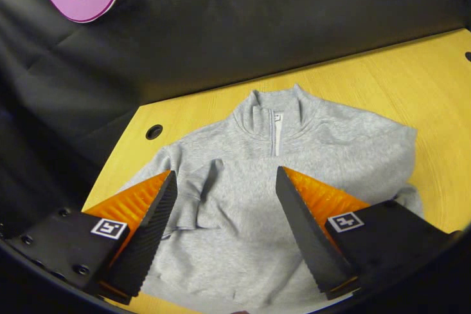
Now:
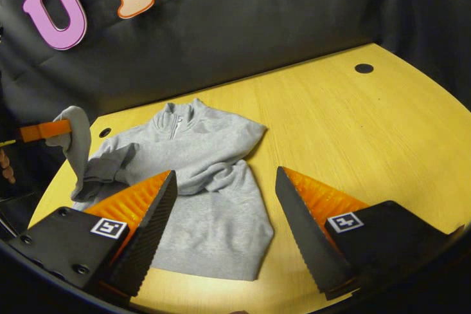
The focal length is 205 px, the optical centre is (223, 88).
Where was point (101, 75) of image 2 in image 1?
[146, 53]
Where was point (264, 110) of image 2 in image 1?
[398, 105]
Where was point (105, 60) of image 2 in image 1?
[152, 31]
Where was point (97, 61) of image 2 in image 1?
[139, 33]
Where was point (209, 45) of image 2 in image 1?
[313, 11]
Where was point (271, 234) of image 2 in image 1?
out of view
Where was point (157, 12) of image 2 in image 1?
out of view
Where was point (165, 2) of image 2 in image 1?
out of view
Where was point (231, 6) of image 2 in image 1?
out of view
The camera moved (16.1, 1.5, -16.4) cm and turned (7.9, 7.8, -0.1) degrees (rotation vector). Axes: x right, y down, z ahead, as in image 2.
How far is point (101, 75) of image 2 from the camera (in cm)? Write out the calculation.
Same point in image 1: (146, 53)
Lens distortion: too large to triangulate
Depth ≈ 58.7 cm
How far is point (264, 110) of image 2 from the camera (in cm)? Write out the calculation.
Same point in image 1: (398, 105)
Lens distortion: too large to triangulate
Depth ≈ 44.6 cm
